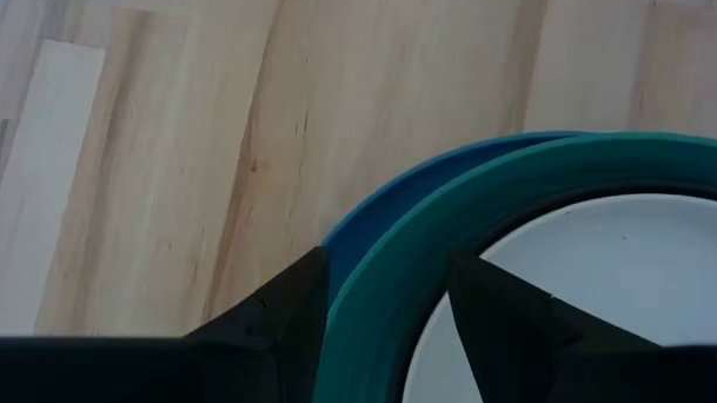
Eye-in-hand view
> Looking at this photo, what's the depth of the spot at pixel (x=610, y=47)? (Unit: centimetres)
I'd estimate 18.7cm.
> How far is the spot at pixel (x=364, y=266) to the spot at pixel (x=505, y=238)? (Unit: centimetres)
Roughly 5.6cm.
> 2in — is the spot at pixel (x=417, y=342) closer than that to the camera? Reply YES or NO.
NO.
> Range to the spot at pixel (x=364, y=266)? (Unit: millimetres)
I'd estimate 147mm.
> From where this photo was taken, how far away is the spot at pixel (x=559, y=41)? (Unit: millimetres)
189mm or so.
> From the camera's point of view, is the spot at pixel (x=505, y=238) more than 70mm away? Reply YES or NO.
YES.
